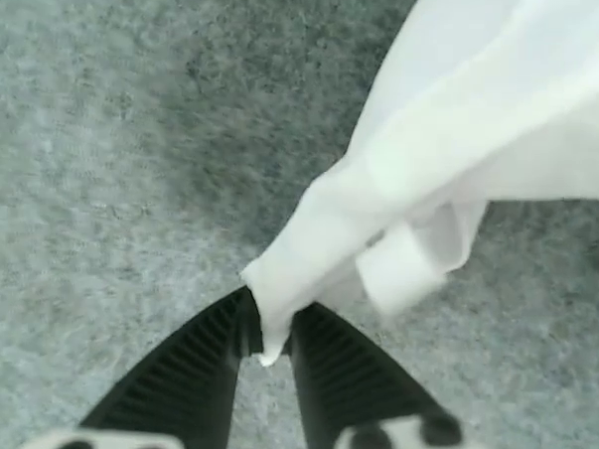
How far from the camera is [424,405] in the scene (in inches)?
3.36

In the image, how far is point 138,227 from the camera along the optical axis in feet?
0.49

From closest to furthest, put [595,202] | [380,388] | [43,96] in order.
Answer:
1. [380,388]
2. [595,202]
3. [43,96]

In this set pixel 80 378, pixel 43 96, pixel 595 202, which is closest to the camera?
pixel 595 202

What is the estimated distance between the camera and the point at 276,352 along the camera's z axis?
126mm

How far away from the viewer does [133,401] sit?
0.09 metres

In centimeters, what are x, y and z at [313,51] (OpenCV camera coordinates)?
(0.4, -4.9, 12.5)

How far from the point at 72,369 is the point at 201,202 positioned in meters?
0.09

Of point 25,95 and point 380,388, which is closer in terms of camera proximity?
point 380,388

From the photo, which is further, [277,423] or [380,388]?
[277,423]

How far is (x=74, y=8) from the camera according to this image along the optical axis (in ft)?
0.44

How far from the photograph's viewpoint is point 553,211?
0.12 metres

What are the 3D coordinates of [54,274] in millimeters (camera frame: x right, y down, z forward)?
(-88, 18, 161)

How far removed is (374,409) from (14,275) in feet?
0.47

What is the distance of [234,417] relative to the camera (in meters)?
0.16

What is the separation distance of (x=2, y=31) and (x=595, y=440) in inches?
8.89

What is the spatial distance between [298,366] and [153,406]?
0.114 feet

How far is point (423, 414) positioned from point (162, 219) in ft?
0.33

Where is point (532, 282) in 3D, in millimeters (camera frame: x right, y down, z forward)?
(67, 17, 131)

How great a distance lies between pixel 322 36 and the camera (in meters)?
0.12

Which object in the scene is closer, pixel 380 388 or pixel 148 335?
pixel 380 388

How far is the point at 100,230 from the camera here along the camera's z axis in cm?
15.2

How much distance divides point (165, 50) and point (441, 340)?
0.398 feet
